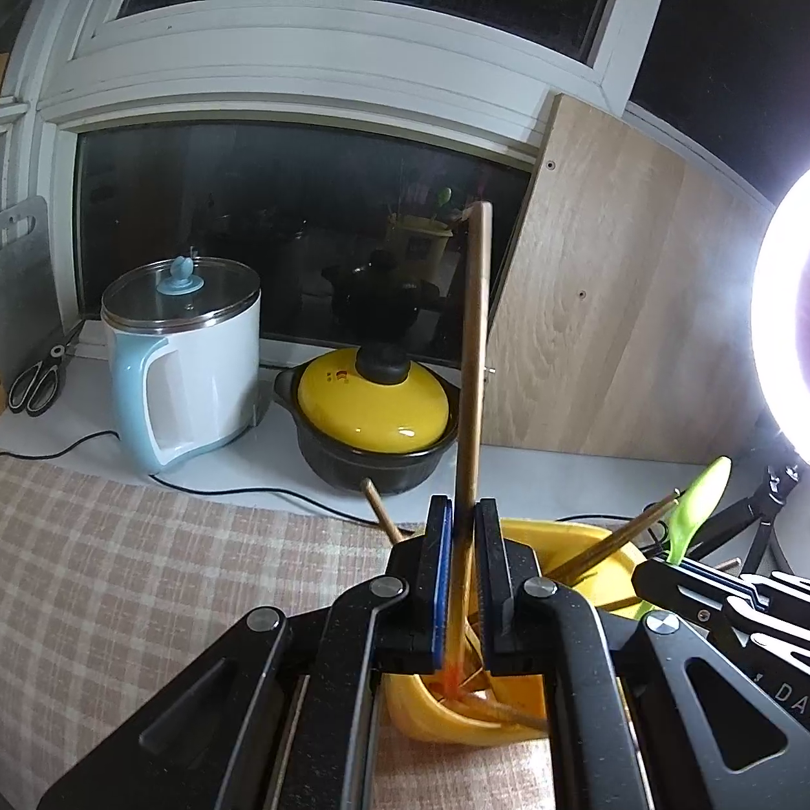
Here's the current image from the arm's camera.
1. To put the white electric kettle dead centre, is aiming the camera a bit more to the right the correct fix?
no
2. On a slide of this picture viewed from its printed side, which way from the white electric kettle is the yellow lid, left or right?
right
